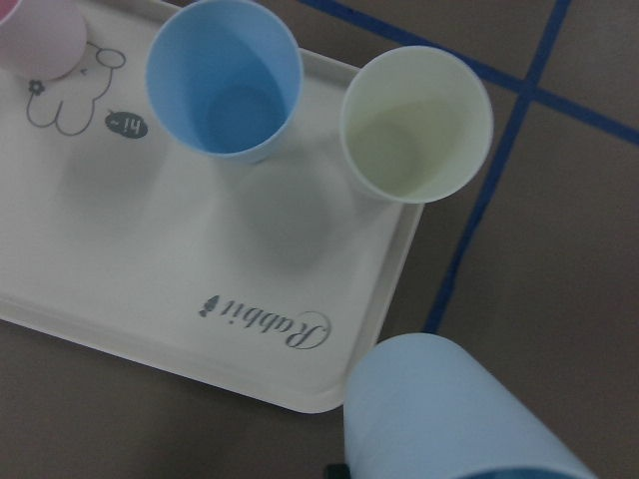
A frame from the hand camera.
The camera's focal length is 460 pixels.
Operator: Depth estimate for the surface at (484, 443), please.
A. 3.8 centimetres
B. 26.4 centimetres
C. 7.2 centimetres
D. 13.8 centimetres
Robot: D
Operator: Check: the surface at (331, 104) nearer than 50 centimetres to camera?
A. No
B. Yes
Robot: B
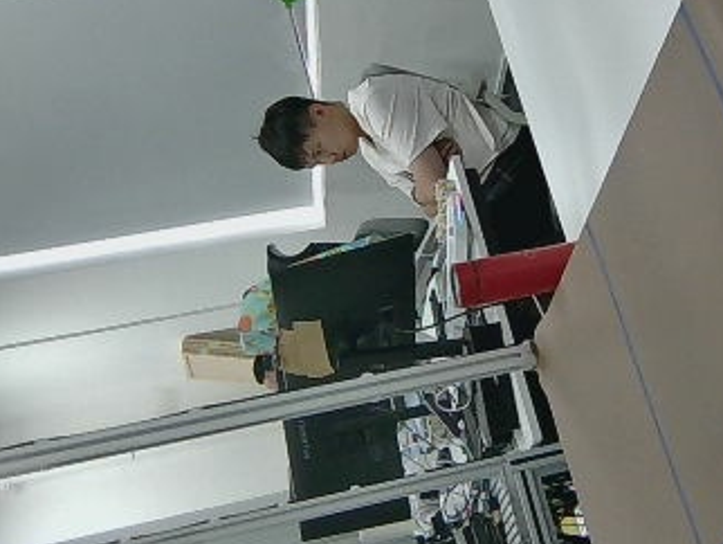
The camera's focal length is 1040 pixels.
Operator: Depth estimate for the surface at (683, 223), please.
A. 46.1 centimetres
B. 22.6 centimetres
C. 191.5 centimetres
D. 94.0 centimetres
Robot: D
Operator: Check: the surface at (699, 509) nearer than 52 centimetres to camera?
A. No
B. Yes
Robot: A
